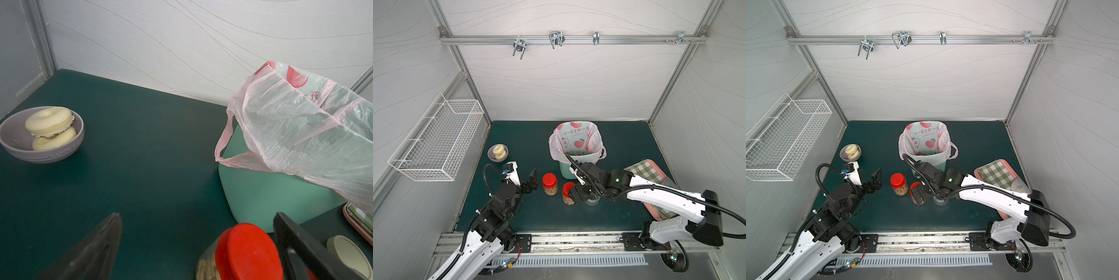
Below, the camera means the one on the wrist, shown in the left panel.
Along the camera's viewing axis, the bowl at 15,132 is 0.284 meters out.
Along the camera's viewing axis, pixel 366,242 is 0.369 meters out.
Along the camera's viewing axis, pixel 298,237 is 0.071 meters out.
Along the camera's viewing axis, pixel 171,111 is 0.533 meters out.
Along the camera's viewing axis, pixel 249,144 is 0.213 meters out.
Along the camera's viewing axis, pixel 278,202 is 0.236 meters out.
